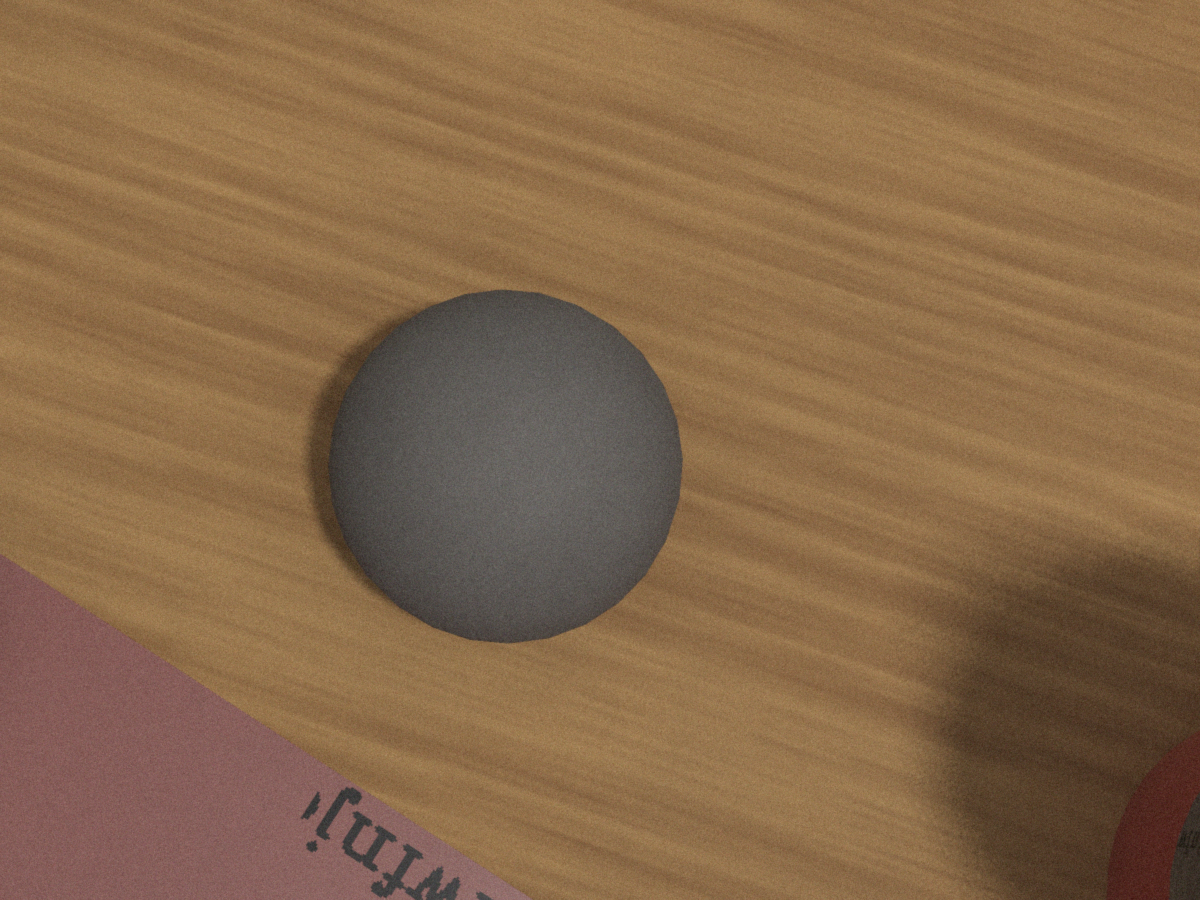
(1) Give an estimate of the distance between the ball at [505, 466] and point [674, 485]. Use m. Roughly is fine.
Solution: 0.04 m
(2) Tell me the distance between point [394, 446] and point [182, 644]. Use m. Roughly is fine.
Solution: 0.08 m
(3) I need the actual distance from point [18, 75] to point [407, 627], not the on-screen one. Use m. Roughly is fine.
Solution: 0.15 m
